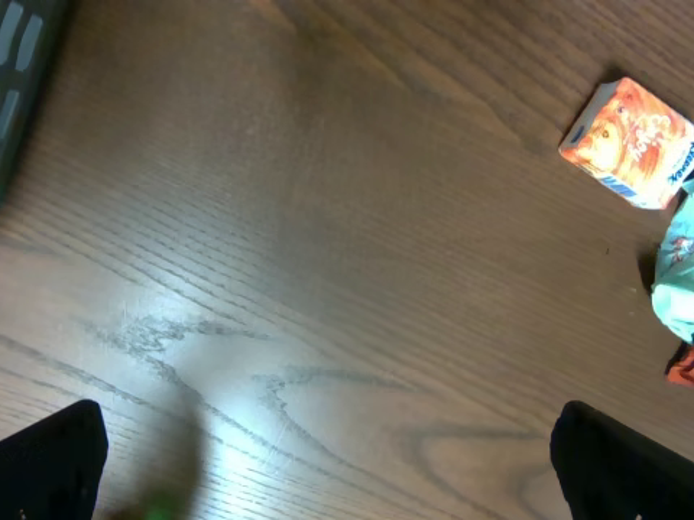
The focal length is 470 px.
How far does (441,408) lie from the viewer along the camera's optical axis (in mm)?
347

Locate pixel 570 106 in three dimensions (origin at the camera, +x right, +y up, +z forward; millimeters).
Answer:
(146, 101, 313)

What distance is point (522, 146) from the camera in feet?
1.030

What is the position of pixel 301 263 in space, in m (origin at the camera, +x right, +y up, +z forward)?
(-0.030, -0.002, 0.309)

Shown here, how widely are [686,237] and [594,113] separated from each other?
114 mm

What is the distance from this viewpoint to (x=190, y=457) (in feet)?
1.075

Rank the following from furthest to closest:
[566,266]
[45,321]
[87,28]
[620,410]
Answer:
[620,410] → [566,266] → [45,321] → [87,28]

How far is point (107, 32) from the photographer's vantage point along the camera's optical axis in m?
0.264

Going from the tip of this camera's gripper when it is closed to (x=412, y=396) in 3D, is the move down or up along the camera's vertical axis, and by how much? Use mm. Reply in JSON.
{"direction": "down", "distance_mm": 65}

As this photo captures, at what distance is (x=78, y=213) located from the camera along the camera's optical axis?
0.927ft

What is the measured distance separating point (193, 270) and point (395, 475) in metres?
0.214

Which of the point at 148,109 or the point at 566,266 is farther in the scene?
the point at 566,266

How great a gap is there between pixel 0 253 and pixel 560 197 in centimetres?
36.5

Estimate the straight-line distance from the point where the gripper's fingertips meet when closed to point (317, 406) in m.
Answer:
0.249

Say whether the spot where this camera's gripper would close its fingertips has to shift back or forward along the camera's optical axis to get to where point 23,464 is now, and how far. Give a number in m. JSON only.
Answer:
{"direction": "back", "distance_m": 0.023}

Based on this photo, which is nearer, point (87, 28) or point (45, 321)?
point (87, 28)

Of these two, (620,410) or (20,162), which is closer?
(20,162)

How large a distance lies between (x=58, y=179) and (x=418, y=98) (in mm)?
228

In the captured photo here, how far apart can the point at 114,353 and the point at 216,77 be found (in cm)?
18.9

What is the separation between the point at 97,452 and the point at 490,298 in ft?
0.929

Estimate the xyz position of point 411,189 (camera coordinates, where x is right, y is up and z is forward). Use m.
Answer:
(0.042, 0.046, 0.309)

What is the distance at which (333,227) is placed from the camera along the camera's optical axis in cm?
30.7

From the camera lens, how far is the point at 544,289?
0.338 meters

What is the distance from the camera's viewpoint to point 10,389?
299 millimetres

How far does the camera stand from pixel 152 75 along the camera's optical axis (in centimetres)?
27.2

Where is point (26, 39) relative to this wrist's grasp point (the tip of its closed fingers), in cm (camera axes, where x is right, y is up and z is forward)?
(-14.5, 13.7, 11.6)

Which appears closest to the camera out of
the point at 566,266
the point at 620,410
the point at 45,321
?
the point at 45,321
